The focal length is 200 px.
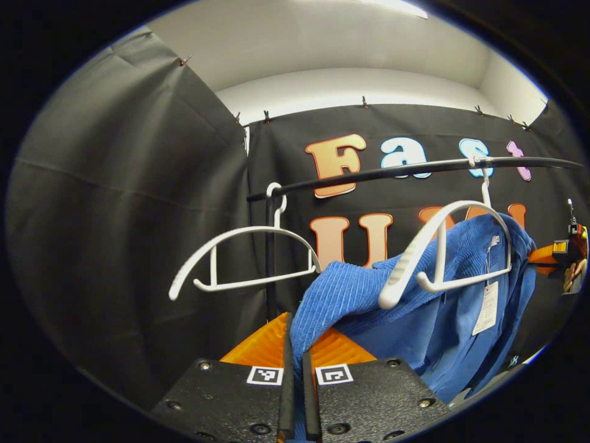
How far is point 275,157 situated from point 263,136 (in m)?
0.22

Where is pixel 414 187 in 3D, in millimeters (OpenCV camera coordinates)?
(517, -167, 731)

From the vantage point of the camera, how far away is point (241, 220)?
898 mm

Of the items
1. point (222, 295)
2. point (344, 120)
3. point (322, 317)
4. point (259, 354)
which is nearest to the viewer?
point (259, 354)

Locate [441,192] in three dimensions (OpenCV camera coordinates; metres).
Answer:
(0.642, -0.146, 0.681)

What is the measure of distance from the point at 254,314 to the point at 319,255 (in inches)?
17.11

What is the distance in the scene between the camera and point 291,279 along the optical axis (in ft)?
2.92

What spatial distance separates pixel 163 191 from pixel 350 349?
565mm

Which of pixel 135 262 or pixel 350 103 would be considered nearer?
pixel 135 262

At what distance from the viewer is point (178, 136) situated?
1.626 feet

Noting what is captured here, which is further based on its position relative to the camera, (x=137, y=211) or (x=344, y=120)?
(x=344, y=120)

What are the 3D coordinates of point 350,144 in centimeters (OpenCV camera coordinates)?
(27.2, -43.3, 88.5)

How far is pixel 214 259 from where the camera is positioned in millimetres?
220

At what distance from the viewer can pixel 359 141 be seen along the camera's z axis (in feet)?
2.87

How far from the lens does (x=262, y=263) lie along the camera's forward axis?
3.021 ft

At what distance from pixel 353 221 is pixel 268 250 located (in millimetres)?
531

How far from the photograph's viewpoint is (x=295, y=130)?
101.5 cm

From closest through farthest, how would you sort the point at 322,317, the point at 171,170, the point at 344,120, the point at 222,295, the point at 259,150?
1. the point at 322,317
2. the point at 171,170
3. the point at 222,295
4. the point at 344,120
5. the point at 259,150

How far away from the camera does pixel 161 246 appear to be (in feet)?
1.43

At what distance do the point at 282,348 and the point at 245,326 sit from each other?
32.81 inches

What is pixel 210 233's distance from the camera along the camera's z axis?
0.68 m

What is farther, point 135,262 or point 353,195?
point 353,195

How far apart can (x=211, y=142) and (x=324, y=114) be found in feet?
2.23
